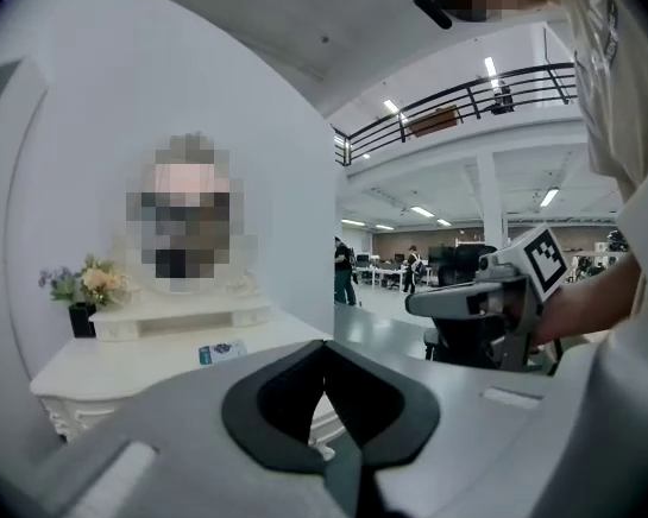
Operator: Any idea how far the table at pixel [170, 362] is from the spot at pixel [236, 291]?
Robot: Roughly 45.8cm.
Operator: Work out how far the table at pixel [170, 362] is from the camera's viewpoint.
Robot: Roughly 41.1cm.
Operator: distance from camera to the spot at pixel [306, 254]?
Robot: Roughly 114.5cm.
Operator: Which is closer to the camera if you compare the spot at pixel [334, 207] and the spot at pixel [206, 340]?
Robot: The spot at pixel [206, 340].
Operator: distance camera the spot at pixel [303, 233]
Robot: Roughly 112.8cm.
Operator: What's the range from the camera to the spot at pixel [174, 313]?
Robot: Roughly 58.2cm.
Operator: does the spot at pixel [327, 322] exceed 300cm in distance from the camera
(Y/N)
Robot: N.
